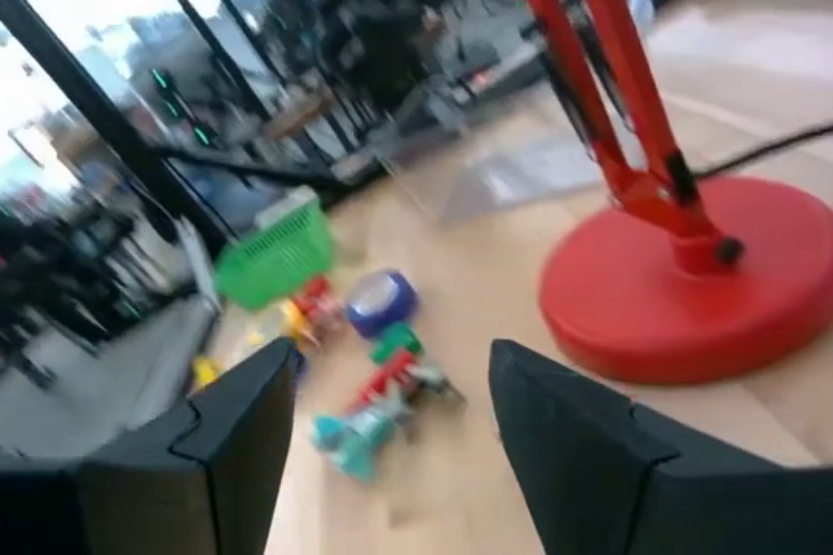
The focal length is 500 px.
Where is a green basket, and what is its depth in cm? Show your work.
Position in the image: (266, 267)
Endpoints: (221, 291), (329, 231)
Size in the image = sqrt((329 - 221)^2 + (291 - 231)^2) = 124 px
Actual size ≈ 15.1 cm
Distance from the camera = focal length * actual size / size in the image = 500 * 15.1 / 124 = 60.9 cm
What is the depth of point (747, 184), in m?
0.272
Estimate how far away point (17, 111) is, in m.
3.581
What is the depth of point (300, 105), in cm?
211.7
